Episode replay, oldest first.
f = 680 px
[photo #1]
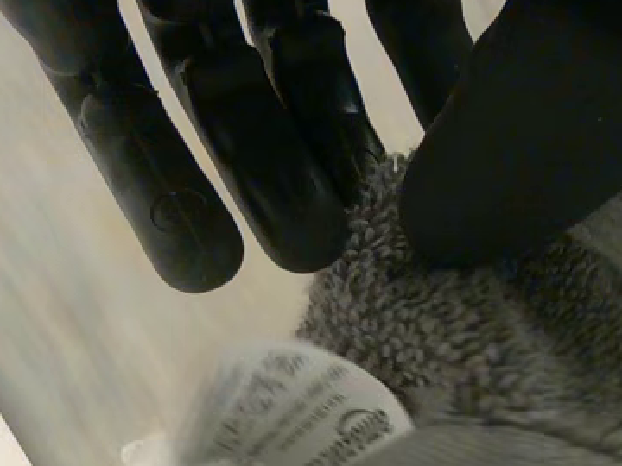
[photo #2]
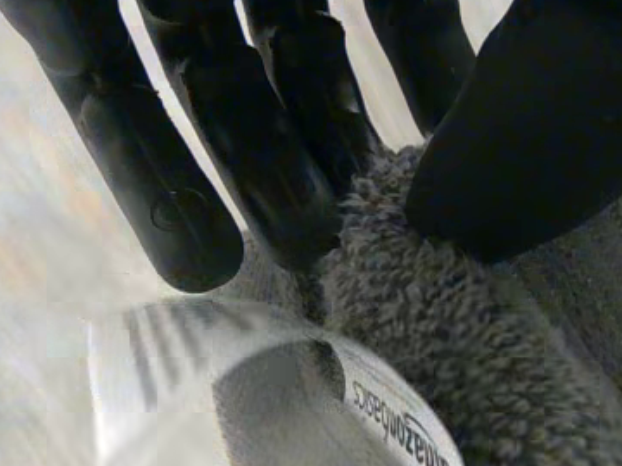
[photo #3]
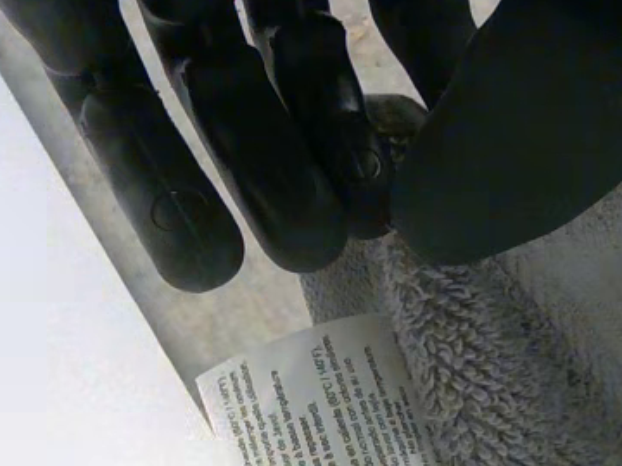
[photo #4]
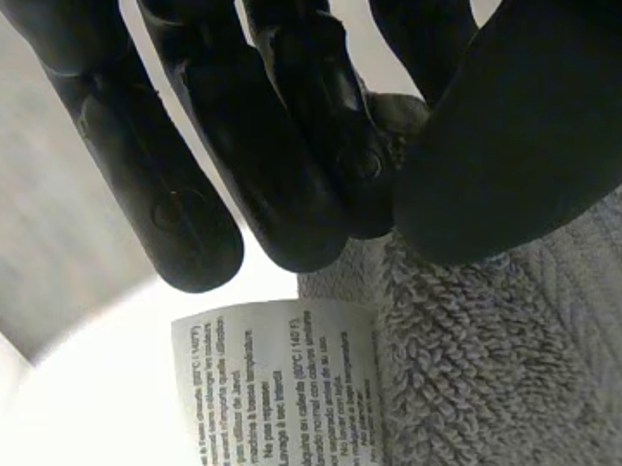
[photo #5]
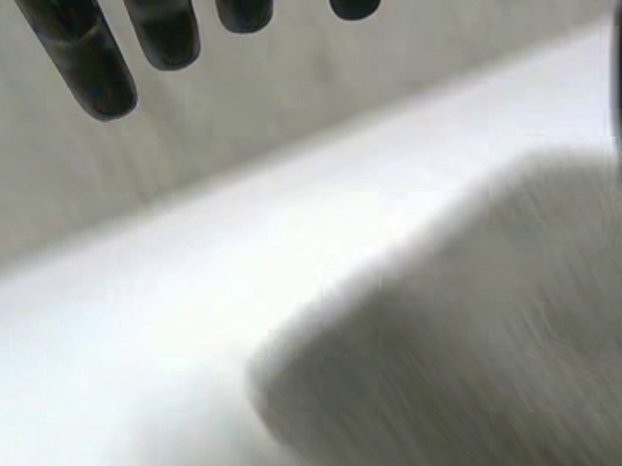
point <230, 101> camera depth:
69 centimeters
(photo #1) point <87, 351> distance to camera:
63 centimeters
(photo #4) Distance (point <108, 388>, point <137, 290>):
18 centimeters
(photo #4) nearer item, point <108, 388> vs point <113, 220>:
point <108, 388>
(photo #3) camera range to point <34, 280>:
56 centimeters
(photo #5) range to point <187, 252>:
56 centimeters
